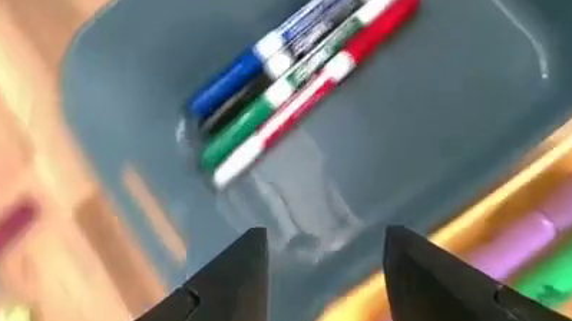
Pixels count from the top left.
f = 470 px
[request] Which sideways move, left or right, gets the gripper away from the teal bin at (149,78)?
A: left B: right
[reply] B
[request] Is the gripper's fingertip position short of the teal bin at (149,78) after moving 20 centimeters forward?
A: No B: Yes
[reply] A
